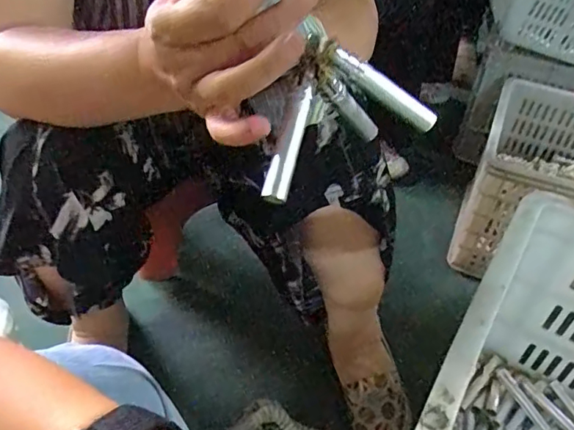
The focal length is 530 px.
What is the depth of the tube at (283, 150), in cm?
30.0
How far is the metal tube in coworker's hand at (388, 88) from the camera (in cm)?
31.6
